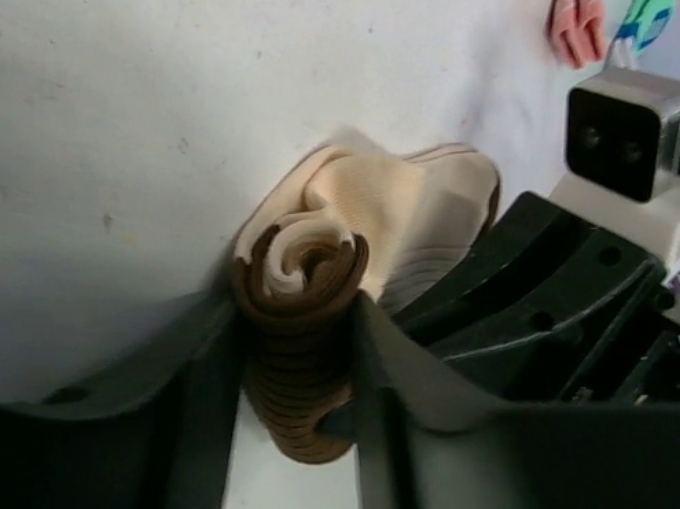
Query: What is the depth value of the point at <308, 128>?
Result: 15.7cm, roughly.
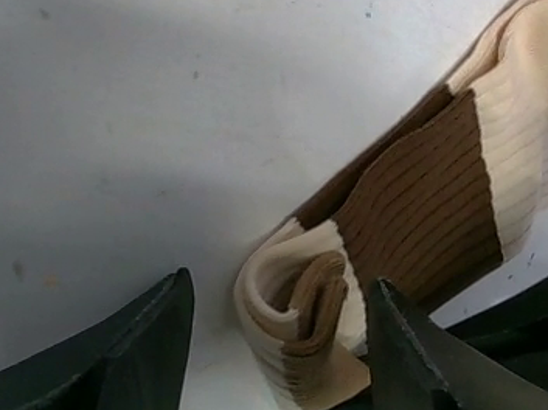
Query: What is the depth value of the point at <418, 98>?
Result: 18.5cm, roughly.
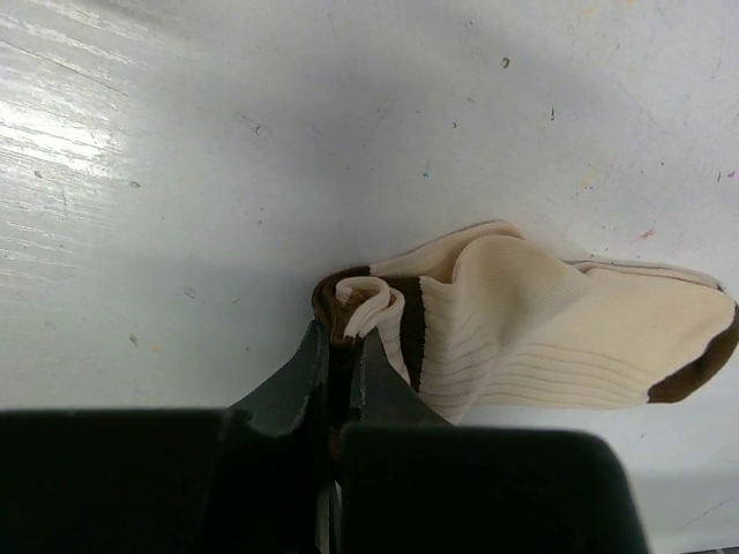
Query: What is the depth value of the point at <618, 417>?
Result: 25.5cm, roughly.
